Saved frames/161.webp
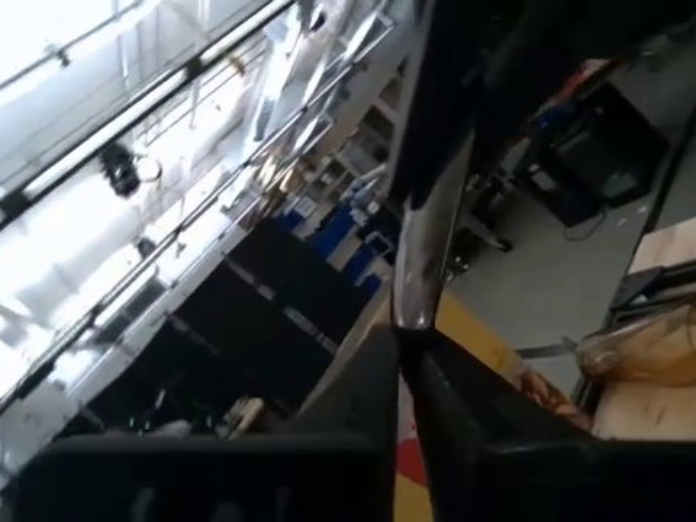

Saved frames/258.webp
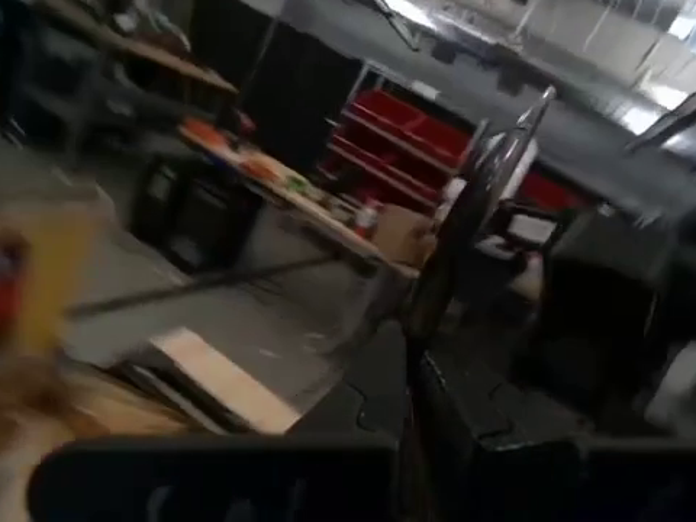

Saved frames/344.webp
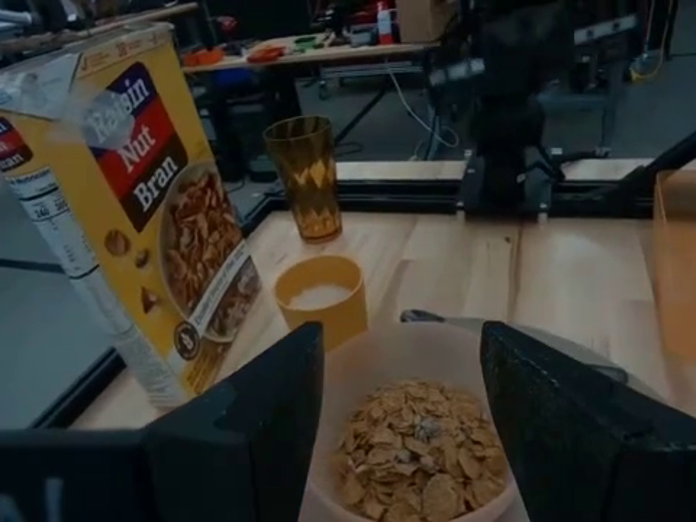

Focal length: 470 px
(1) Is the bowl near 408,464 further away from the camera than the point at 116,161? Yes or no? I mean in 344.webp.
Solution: no
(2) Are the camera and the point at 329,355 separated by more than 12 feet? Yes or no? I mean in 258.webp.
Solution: no
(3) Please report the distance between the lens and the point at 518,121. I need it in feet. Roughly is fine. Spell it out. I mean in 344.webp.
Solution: two feet
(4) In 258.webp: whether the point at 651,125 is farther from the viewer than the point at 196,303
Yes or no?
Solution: yes
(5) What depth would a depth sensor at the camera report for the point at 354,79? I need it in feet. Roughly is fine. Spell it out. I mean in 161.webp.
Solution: seventeen feet
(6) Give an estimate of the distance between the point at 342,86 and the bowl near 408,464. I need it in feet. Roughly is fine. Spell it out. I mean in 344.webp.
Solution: fifteen feet
